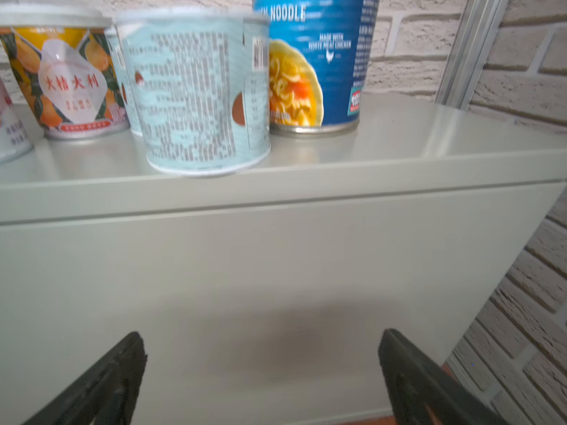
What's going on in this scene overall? A few colourful food cans stand on top of a smooth white surface, seen from slightly above its front edge. Behind it is a wall with a pale brick pattern, and two dark gripper fingers reach in from the bottom of the view.
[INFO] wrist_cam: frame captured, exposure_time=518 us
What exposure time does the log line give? 518 us
Estimate how far from the lens the soup can @ (x=314, y=62) is. Use metres. Digits only. 0.134
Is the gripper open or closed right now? It's open.
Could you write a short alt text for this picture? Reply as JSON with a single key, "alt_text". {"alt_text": "Several cans standing on a white surface in front of a white brick-patterned wall, with two dark gripper fingers at the bottom of the view."}
what depth is the teal can @ (x=200, y=96) at
Use metres. Digits only. 0.102
